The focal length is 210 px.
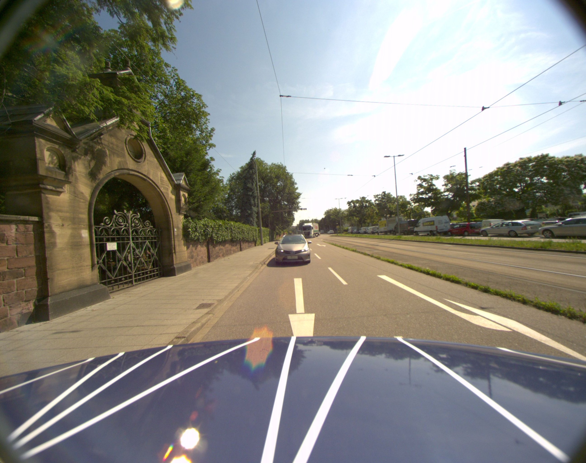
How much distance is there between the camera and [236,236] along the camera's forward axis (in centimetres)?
1598

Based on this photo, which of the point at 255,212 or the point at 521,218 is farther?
the point at 521,218

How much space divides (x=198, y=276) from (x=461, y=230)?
1109 inches

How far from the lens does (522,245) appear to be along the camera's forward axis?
1069 centimetres

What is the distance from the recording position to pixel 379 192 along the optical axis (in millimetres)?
49338

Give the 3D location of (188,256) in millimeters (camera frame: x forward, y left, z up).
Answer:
(9218, 4751, -1018)

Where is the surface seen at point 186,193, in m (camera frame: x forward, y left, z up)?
(8.92, 4.65, 1.75)

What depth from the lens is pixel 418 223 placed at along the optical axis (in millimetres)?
31627

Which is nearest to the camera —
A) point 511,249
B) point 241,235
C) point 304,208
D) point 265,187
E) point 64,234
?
point 64,234

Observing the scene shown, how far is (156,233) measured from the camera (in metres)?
7.28

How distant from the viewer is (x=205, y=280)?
7474 millimetres

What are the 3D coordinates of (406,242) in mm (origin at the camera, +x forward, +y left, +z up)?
(19886, -10820, -879)

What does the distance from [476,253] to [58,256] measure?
52.1ft

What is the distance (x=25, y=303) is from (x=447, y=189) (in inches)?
1492

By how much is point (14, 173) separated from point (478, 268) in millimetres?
12401

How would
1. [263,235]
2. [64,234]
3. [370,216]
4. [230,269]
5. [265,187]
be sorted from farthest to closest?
[370,216], [265,187], [263,235], [230,269], [64,234]

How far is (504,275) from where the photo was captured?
6410mm

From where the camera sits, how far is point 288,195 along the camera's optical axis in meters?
43.1

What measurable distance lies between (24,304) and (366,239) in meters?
30.1

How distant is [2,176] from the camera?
3.31 meters

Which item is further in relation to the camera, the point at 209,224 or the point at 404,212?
the point at 404,212

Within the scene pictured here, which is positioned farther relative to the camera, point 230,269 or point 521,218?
point 521,218

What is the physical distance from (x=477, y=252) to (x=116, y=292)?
1593 centimetres
